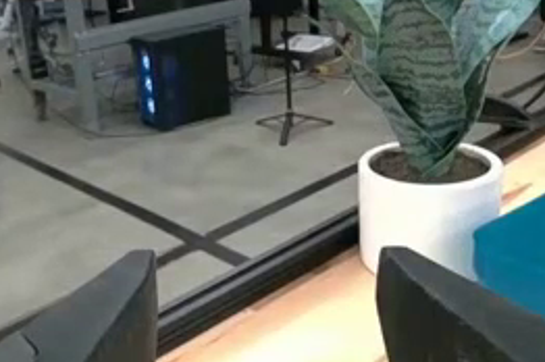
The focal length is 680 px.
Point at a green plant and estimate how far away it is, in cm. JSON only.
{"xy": [431, 32], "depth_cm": 37.5}
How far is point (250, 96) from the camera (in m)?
4.125
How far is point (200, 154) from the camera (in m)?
3.270
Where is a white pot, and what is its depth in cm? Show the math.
Pixel: (423, 217)
Endpoints: (358, 205), (497, 213)
Size in pixels = sqrt((497 - 358)**2 + (213 - 205)**2) = 139 px
Real size ~ 9.1 cm
Distance = focal length * real size / size in pixels = 680 * 9.1 / 139 = 44.5 cm
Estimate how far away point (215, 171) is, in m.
3.044
